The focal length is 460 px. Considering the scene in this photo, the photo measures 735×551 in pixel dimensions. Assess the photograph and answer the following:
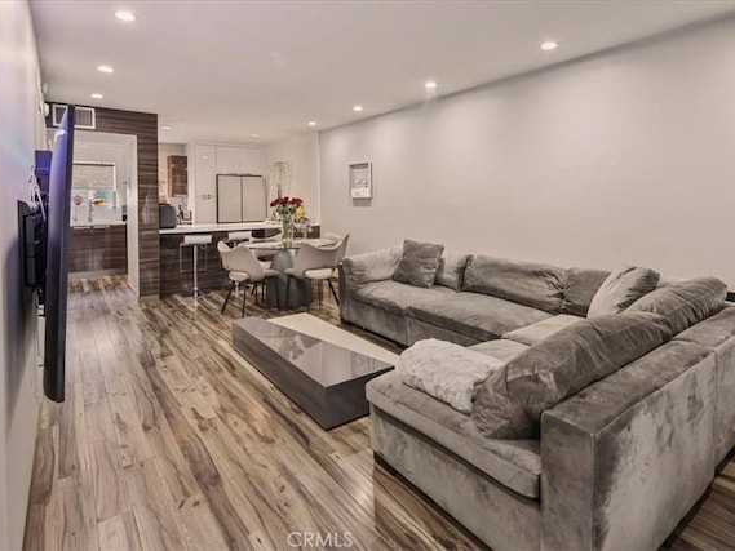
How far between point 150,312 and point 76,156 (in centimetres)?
430

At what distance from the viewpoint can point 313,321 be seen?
17.1ft

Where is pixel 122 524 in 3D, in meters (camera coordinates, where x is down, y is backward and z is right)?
(1.08, -2.02, -1.06)

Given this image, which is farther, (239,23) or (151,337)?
(151,337)

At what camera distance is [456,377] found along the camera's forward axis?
1967mm

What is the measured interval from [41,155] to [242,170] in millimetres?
6994

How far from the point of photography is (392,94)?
5278 mm

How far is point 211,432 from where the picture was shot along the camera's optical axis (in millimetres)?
2805

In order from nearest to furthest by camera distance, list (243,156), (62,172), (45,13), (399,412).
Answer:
(62,172) → (399,412) → (45,13) → (243,156)

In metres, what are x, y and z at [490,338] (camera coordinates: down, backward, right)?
(0.48, -3.53, 0.94)

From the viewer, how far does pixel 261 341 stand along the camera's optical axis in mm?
3754

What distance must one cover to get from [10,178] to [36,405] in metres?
1.52

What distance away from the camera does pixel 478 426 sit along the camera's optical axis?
177 centimetres

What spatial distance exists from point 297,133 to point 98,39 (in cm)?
489

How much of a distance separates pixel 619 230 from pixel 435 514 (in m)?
2.88

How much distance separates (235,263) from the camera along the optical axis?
539 centimetres

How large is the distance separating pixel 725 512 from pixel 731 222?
6.59ft

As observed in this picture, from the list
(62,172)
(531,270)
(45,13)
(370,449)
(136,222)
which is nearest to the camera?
(62,172)

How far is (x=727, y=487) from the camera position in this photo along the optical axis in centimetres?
225

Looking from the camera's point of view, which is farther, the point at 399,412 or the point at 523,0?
the point at 523,0

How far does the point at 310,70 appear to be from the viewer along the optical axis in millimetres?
4315

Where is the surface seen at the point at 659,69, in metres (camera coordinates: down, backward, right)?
(-1.55, -3.46, 2.19)
